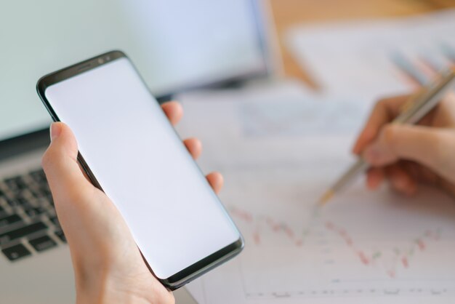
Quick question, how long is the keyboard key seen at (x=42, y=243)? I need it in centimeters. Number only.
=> 1.6
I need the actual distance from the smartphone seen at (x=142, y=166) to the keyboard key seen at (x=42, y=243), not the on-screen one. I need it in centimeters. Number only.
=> 8.9
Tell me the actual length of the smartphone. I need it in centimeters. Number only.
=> 14.1
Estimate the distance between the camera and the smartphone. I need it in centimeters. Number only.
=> 50.2
